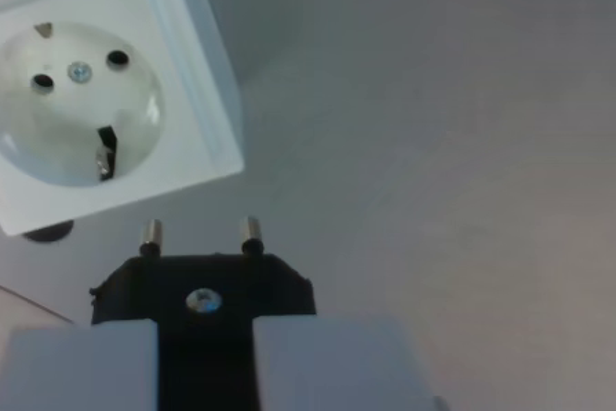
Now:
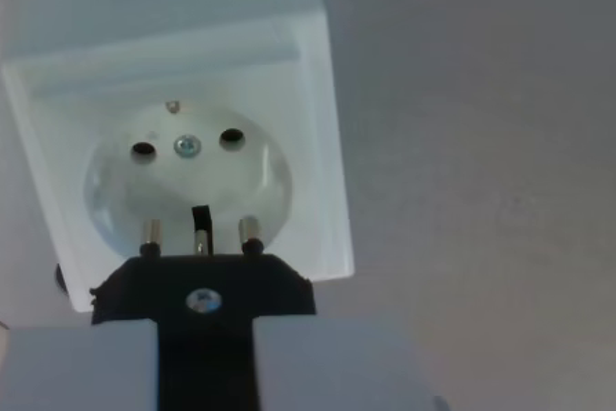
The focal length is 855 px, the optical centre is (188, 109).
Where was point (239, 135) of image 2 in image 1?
[124, 57]
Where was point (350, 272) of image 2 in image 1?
[239, 169]
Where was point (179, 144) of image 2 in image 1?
[73, 71]
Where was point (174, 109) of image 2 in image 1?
[45, 33]
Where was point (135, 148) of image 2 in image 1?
[35, 80]
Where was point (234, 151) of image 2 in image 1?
[122, 72]
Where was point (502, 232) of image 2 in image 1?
[411, 124]
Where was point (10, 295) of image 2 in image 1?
out of view
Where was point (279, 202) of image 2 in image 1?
[158, 107]
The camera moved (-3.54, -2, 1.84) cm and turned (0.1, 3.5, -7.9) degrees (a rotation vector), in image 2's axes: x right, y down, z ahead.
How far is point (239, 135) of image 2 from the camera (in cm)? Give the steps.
In image 1: (124, 57)
Lens distortion: small
Without the rotation = (124, 57) rotated by (-0.1, -3.5, 7.9) degrees = (79, 46)
Parallax in x = 79 - 239 = -160 px
Pixels from centre = 79 - 188 = -109 px
Depth = (focal length * move right - pixels from centre * move ahead) / parallax = (855 * (-3.54) - (-109) * 1.84) / (-160) = (-3026.7 - (-200.56)) / (-160) = -2826.14 / (-160) = 17.7 cm
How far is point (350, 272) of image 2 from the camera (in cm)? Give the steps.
In image 1: (239, 169)
Lens distortion: small
Without the rotation = (239, 169) rotated by (-0.1, -3.5, 7.9) degrees = (178, 173)
Parallax in x = 178 - 350 = -172 px
Pixels from centre = 178 - 188 = -10 px
Depth = (focal length * move right - pixels from centre * move ahead) / parallax = (855 * (-3.54) - (-10) * 1.84) / (-172) = (-3026.7 - (-18.4)) / (-172) = -3008.3 / (-172) = 17.5 cm
